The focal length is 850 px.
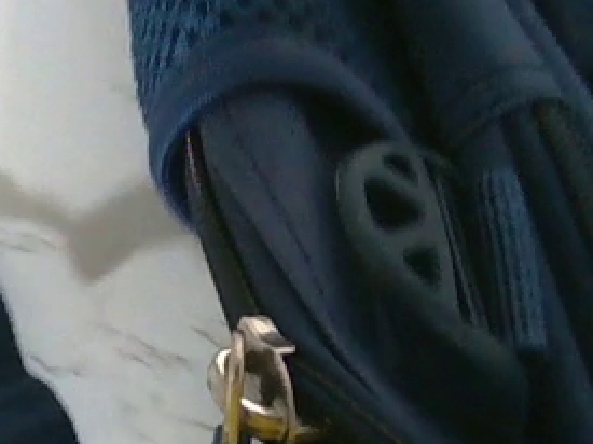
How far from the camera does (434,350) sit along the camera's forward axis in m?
0.10

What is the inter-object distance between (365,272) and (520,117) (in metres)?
0.04

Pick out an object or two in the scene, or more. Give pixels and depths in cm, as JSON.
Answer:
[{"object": "metal slider", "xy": [255, 384], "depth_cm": 7.9}]

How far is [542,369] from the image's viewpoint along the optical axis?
0.11m

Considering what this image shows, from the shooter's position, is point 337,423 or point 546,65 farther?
point 546,65

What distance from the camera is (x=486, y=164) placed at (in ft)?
0.39

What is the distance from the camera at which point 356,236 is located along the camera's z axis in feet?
0.31

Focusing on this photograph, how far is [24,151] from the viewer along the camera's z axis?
0.21 meters

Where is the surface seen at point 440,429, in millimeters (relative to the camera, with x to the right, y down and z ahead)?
(16, 24, 97)

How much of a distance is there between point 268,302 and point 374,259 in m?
0.01

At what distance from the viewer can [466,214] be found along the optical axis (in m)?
0.11

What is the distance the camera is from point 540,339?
0.10m

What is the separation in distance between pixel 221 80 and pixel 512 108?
1.72 inches

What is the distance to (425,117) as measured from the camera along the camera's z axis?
12.6 cm

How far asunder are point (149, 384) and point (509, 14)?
0.12m

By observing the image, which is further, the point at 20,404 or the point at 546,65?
the point at 20,404

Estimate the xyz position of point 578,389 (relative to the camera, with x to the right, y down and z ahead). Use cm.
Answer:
(3.5, 2.1, 10.8)

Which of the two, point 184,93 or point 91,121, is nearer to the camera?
point 184,93
